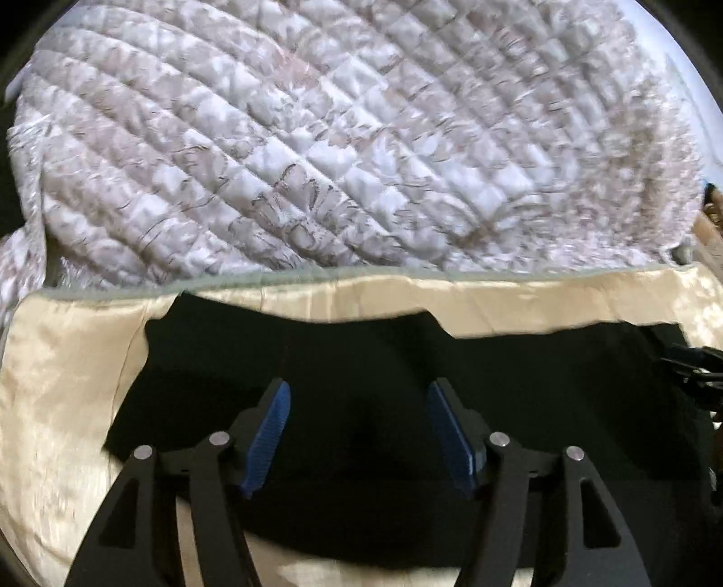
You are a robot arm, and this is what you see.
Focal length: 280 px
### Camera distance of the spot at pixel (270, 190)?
19.7 centimetres

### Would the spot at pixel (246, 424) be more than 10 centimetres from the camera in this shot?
nope

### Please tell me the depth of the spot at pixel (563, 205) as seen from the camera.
24.5 centimetres

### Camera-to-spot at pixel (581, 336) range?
18.7 centimetres

